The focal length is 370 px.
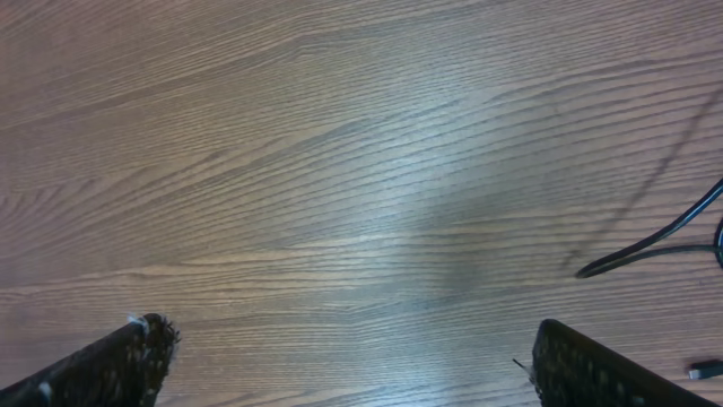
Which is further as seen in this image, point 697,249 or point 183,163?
point 183,163

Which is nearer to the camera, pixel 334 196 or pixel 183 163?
pixel 334 196

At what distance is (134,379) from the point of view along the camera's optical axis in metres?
0.076

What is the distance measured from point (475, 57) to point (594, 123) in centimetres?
12.7

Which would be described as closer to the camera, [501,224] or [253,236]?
[501,224]

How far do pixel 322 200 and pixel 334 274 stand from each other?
3.16 inches

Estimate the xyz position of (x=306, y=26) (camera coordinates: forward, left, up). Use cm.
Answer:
(39.0, 5.5, 18.6)

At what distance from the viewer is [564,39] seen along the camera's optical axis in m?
0.337

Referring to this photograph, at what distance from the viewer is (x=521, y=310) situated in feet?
1.168

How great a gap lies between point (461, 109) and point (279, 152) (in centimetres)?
19.6

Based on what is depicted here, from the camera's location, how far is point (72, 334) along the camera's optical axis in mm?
477

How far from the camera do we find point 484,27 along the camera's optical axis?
0.351 m

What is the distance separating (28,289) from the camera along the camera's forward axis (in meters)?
0.489

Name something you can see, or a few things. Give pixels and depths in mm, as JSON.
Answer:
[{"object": "plug", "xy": [703, 370], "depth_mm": 323}]

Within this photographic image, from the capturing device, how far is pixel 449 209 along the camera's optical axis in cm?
36.6

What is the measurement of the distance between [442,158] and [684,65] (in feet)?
0.724

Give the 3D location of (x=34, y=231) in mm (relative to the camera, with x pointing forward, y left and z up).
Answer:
(482, 431, -40)

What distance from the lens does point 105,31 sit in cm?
44.5
